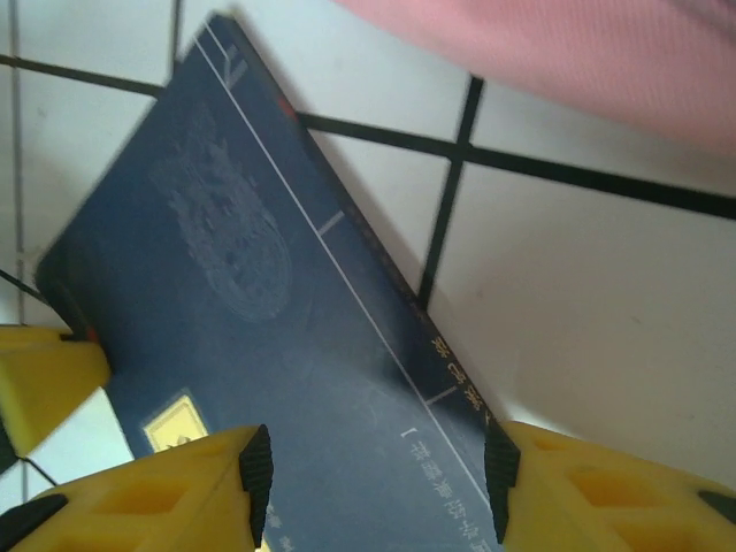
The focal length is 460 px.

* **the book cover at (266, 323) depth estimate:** 132 millimeters
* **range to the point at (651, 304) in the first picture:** 87 millimeters
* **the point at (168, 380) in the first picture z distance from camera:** 158 millimeters
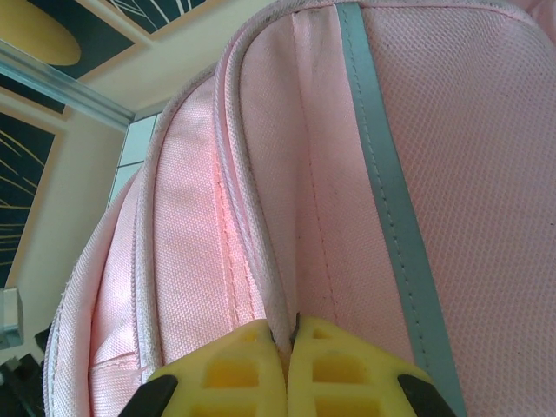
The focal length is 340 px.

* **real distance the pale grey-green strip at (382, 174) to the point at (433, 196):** 19 millimeters
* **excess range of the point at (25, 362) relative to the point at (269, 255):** 163 millimeters
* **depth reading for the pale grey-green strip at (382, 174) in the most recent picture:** 121 millimeters
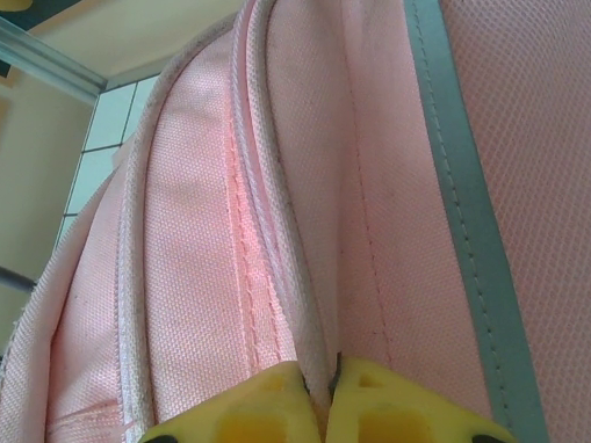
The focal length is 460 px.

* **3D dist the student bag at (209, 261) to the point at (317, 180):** 34 millimeters
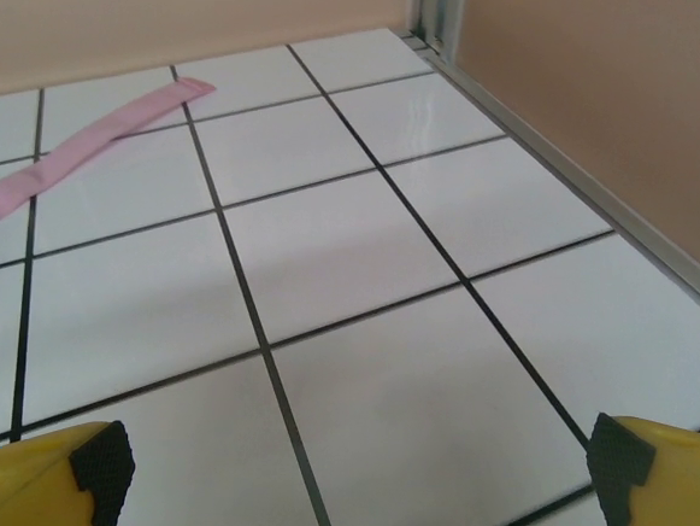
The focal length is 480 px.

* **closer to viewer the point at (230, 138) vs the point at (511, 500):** the point at (511, 500)
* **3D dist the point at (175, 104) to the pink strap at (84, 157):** 77 millimeters
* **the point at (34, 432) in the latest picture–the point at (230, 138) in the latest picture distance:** 208 millimeters
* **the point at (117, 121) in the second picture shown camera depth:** 746 millimeters
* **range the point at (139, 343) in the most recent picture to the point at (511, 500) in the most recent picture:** 163 millimeters
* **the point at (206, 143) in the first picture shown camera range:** 132 millimeters
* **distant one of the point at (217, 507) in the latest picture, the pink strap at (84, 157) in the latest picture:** the pink strap at (84, 157) in the latest picture
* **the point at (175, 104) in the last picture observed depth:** 345 millimeters
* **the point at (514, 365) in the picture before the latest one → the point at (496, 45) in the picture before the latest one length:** 84 millimeters
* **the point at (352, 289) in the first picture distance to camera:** 117 millimeters
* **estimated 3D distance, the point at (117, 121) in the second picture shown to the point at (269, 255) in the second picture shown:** 772 millimeters
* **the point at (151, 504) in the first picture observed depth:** 73 millimeters
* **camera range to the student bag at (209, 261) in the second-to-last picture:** 115 millimeters
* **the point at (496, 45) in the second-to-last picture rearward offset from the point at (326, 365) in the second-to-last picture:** 39 millimeters
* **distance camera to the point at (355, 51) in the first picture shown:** 111 millimeters
